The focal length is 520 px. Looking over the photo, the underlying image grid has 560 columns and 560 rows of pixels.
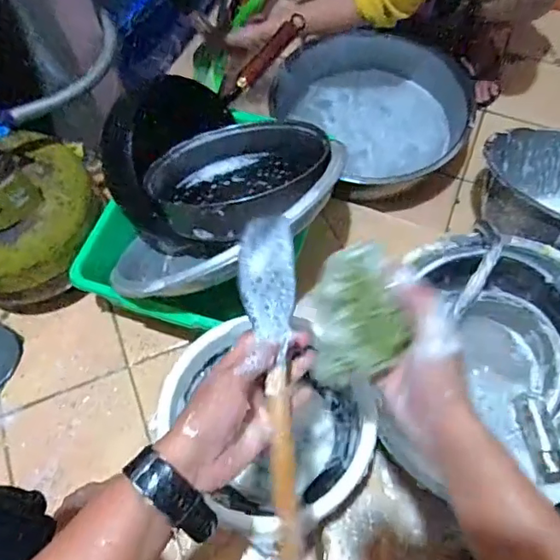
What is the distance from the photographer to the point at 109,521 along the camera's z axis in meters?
0.324

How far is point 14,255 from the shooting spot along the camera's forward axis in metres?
0.713

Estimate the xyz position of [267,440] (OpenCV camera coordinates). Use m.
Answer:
(-0.009, 0.122, 0.400)

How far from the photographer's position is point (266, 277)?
0.431 metres

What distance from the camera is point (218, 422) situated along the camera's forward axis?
14.23 inches

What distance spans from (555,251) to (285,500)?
54.8cm

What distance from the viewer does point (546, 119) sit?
109.9 centimetres

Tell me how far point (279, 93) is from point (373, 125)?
20.5 cm

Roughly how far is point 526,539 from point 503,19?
3.404ft

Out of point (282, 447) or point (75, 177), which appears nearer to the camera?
point (282, 447)

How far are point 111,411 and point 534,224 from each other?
701 millimetres

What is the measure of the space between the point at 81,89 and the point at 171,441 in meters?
0.596

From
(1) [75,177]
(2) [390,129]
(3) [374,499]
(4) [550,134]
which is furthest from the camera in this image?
(2) [390,129]

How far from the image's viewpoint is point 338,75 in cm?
109.7

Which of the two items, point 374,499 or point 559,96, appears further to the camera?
point 559,96

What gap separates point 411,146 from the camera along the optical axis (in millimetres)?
1064

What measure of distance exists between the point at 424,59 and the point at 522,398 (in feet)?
2.468

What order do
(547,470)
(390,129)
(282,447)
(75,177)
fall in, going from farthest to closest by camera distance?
(390,129)
(75,177)
(547,470)
(282,447)

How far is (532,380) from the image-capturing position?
71.0cm

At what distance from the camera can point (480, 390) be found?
2.282 ft

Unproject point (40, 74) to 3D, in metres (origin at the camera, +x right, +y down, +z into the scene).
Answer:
(-0.351, -0.301, 0.768)

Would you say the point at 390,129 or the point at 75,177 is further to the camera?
the point at 390,129

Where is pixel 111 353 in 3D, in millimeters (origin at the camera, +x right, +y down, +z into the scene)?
(-263, 115, 818)
